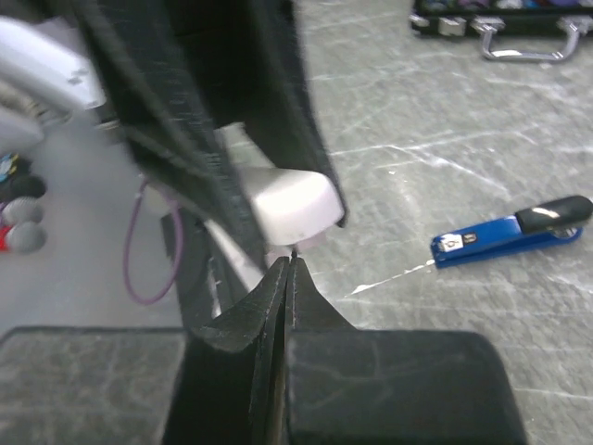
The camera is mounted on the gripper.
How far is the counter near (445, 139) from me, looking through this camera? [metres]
It's 0.460 metres away.
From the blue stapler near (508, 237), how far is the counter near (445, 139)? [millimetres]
Best guess: 159 millimetres.
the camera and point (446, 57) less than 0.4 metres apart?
no
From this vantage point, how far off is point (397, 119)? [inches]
About 19.2 inches.
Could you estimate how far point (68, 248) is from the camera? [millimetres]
Around 580 millimetres.
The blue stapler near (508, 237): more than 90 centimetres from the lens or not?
no
